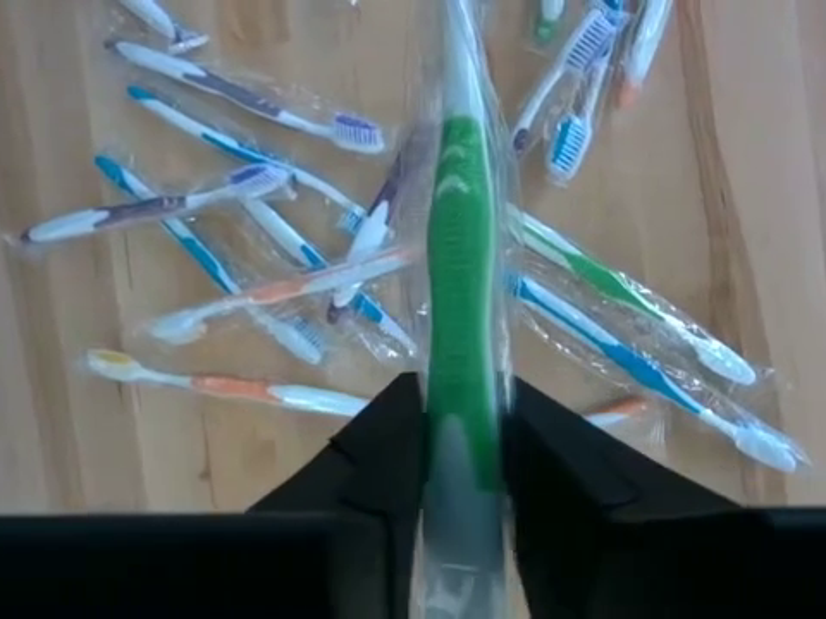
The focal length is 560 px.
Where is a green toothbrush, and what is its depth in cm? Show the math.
Location: (541, 238)
Edges: (518, 221), (754, 380)
Apparent size = √((754 − 518)² + (380 − 221)²) = 285 px
Physical size ≈ 14.2 cm
Depth = focal length × physical size / apparent size = 560 × 14.2 / 285 = 27.9 cm
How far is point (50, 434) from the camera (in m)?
0.354
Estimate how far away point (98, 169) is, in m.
0.339
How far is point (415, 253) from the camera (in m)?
0.311
